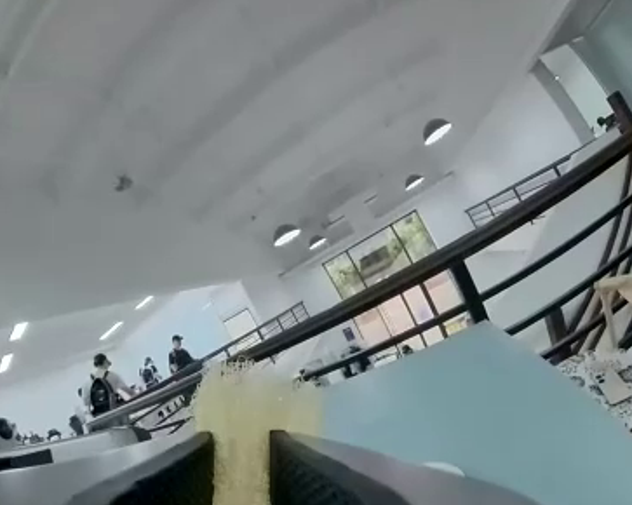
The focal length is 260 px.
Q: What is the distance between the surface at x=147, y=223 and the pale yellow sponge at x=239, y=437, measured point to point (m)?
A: It comes to 4.22 metres.
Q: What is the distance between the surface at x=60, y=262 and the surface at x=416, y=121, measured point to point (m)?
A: It comes to 7.07 metres.
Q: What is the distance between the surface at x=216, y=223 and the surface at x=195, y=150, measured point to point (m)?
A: It comes to 1.89 metres.
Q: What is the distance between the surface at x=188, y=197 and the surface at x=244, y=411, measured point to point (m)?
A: It comes to 4.58 metres.
